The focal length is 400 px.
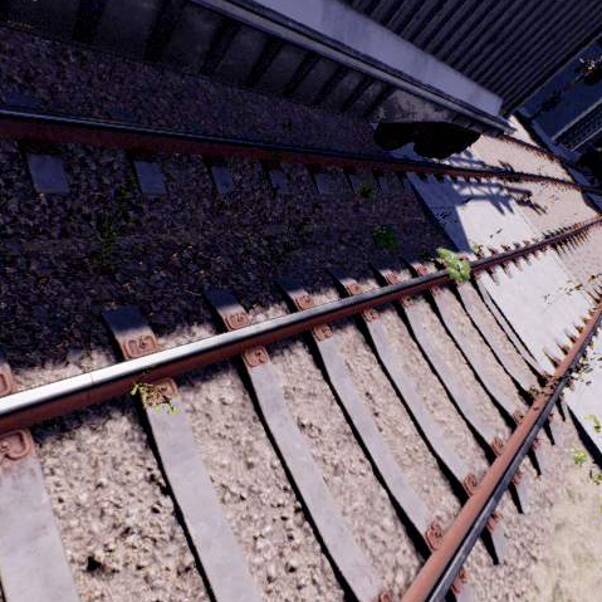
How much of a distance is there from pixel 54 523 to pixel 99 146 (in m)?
2.69

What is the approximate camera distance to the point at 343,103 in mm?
4408

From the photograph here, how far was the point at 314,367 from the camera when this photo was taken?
3.46 metres

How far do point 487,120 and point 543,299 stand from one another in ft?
12.1

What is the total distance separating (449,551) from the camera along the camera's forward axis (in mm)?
3056

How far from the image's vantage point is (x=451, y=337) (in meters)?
5.03

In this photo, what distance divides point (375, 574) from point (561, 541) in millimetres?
2988

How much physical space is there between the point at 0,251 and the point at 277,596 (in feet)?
8.74

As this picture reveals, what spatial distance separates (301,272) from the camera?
4.02 metres

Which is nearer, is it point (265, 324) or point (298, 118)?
point (265, 324)

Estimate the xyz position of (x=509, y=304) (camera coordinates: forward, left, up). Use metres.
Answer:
(6.62, -3.49, -0.05)

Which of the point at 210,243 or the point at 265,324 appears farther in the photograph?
the point at 210,243

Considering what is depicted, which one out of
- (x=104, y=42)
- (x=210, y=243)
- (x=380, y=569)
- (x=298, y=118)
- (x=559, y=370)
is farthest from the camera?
(x=559, y=370)

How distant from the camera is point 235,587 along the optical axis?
2.24 metres

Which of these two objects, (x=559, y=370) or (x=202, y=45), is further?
(x=559, y=370)

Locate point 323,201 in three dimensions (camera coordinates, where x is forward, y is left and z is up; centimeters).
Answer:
(502, -29, 126)

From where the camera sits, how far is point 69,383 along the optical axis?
2.04 metres

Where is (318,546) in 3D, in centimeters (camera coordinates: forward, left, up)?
(269, -12, -159)

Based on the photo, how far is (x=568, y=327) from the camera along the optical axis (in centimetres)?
780

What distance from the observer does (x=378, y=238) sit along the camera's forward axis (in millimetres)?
5038

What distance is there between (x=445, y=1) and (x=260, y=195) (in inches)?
105

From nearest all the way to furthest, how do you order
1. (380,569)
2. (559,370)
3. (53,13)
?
1. (53,13)
2. (380,569)
3. (559,370)

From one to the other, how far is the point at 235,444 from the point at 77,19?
2837 millimetres
